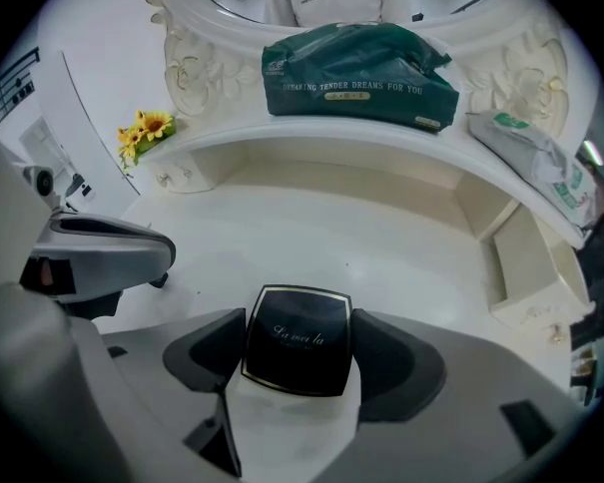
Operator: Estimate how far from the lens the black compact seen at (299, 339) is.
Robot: around 94 mm
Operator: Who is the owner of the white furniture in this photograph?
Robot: The photograph does not show who owns the white furniture, so I cannot tell.
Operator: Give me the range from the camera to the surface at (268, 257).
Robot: around 139 mm
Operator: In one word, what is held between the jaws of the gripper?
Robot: Compact
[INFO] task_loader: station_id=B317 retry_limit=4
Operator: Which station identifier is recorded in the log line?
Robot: The recorded station identifier is B317.
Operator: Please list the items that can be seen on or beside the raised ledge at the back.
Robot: Green package, white package, yellow flowers
